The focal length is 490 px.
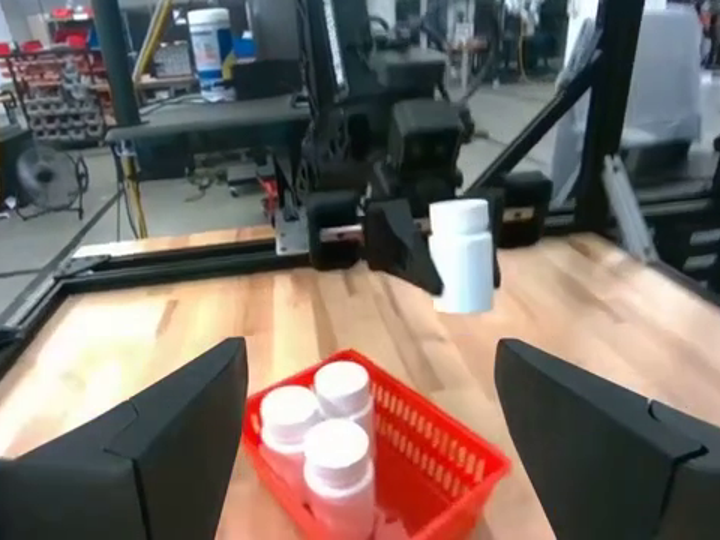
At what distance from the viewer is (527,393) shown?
0.094 m

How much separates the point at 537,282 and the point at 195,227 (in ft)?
8.903

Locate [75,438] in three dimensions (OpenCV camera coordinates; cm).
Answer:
(-3.7, 2.2, 6.0)

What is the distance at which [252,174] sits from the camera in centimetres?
357.8

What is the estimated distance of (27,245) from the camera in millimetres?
3064

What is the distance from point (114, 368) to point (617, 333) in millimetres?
492

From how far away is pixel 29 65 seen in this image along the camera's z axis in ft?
12.670

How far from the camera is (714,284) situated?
76.2 centimetres

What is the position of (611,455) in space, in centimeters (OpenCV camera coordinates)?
(3.6, 2.7, 7.2)

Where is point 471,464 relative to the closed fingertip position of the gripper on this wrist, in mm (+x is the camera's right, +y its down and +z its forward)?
(63, 97, 185)

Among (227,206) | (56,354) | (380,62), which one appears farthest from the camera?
(227,206)

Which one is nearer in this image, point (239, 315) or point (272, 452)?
point (272, 452)

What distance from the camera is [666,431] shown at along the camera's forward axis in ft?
0.221

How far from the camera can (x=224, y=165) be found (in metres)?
3.570

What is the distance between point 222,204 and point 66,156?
1.328 m

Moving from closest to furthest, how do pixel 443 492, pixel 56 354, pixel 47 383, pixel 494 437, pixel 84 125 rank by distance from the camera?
pixel 443 492, pixel 494 437, pixel 47 383, pixel 56 354, pixel 84 125

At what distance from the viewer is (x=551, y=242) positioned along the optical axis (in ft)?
2.237

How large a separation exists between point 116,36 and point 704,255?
103.0 centimetres

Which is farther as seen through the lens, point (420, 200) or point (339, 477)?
point (420, 200)

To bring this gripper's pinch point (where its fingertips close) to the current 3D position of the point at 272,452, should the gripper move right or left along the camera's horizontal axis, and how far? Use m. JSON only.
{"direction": "left", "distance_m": 0.057}

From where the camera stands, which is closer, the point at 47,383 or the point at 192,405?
the point at 192,405

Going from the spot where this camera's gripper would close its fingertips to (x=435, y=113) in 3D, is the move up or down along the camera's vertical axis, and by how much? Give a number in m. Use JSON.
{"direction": "up", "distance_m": 0.133}

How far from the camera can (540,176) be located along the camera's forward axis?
0.375m

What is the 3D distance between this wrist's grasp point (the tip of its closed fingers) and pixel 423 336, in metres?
0.390

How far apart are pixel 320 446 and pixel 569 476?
8.15 inches

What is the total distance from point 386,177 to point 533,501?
0.249 meters

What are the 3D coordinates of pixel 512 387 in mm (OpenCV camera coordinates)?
(31, 24, 100)
